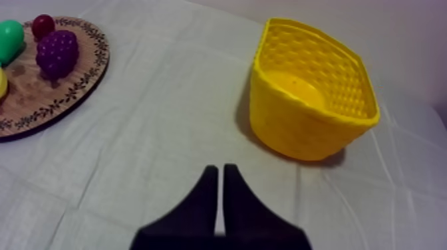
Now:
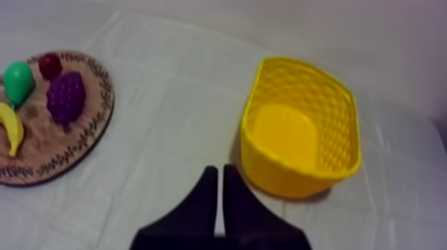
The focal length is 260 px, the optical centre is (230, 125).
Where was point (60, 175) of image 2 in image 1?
[42, 128]
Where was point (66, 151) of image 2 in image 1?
[52, 104]
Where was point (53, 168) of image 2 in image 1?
[34, 120]
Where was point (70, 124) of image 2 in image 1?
[59, 80]
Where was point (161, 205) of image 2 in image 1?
[157, 162]
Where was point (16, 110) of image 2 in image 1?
[3, 67]
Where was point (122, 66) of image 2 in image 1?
[119, 31]
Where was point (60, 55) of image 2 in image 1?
[55, 20]
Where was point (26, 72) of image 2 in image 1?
[18, 30]
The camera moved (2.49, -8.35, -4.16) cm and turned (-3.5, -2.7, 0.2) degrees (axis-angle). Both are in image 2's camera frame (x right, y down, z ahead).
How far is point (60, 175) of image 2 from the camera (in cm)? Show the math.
In image 1: (42, 128)
Lens distortion: too large to triangulate
Depth by eye ≈ 31.4 cm
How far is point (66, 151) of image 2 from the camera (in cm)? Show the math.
In image 1: (52, 104)
Lens distortion: too large to triangulate
Depth by eye ≈ 33.1 cm
